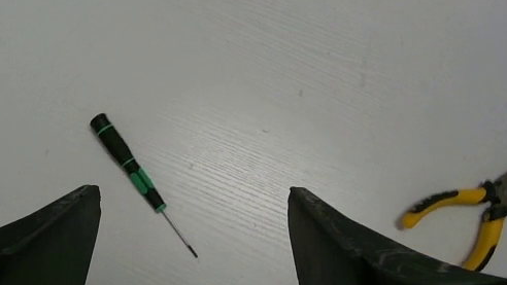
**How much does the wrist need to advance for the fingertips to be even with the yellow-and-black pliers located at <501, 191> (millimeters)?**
Approx. 119 millimeters.

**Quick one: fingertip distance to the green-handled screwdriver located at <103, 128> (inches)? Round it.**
About 9 inches straight-line.

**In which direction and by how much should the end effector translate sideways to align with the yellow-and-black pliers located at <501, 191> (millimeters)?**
Around 269 millimeters right.

